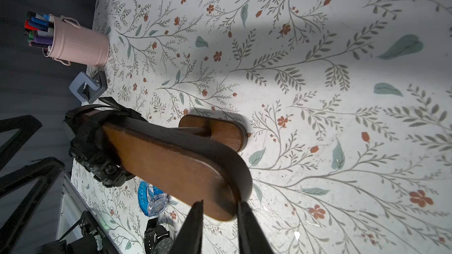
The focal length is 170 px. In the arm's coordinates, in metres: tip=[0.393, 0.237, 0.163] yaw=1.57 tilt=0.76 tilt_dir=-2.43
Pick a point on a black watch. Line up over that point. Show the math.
Black watch: pixel (158, 241)
Where the gripper would land: (225, 209)
Gap right in the picture ≈ -0.214 m
Gap up in the picture ≈ -0.143 m
Picture right, in the arm's axes = (cos(yaw), sin(yaw)) = (cos(1.57), sin(1.57)) = (0.001, 1.000)
Picture up, in the arm's axes = (-sin(yaw), cos(yaw)) = (-1.000, 0.001)
Move = gap right × picture right + gap up × picture up = -0.214 × (0.001, 1.000) + (-0.143) × (-1.000, 0.001) = (0.143, -0.214) m
New position = tip + move = (0.393, 0.237) + (0.143, -0.214) = (0.536, 0.023) m
Length of the move = √(0.143² + (-0.214)²) = 0.257 m
Lined up to begin with (within 0.02 m)? 0.257 ≥ 0.02, so no
